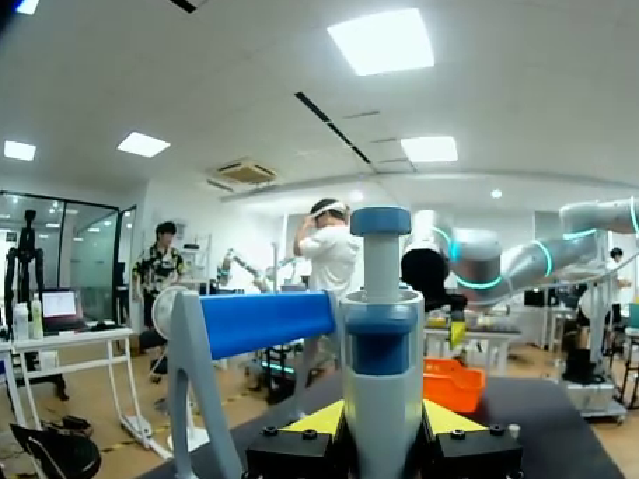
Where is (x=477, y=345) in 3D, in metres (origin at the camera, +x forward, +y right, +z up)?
(3.062, 1.887, -1.254)

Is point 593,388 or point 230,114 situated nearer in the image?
point 593,388

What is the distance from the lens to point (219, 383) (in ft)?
8.564

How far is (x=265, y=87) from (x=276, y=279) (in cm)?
209.4

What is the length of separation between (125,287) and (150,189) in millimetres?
1863

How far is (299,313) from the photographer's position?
0.421 meters

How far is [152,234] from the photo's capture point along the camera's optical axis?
4.307 metres

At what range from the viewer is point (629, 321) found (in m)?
1.430

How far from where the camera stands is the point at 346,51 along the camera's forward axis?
175.8cm

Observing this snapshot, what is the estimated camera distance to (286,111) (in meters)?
2.729

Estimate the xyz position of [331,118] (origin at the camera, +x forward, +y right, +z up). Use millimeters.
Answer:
(2842, 71, 1229)

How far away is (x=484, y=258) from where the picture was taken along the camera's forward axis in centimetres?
51.4

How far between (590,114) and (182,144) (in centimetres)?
435.8

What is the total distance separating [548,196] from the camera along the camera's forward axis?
363.6 cm

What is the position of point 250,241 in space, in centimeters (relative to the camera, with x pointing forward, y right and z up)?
(626.7, -148.6, -1.1)

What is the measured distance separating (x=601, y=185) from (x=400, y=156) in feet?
9.677

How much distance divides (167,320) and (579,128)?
12.294 feet

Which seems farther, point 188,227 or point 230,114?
point 188,227

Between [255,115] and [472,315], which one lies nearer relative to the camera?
[472,315]

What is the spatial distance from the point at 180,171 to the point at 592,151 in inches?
216.71

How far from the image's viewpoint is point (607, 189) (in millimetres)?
2692

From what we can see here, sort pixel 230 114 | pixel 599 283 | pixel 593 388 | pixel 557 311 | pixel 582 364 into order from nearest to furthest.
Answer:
1. pixel 593 388
2. pixel 582 364
3. pixel 599 283
4. pixel 230 114
5. pixel 557 311

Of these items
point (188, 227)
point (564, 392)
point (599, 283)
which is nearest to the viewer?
point (564, 392)
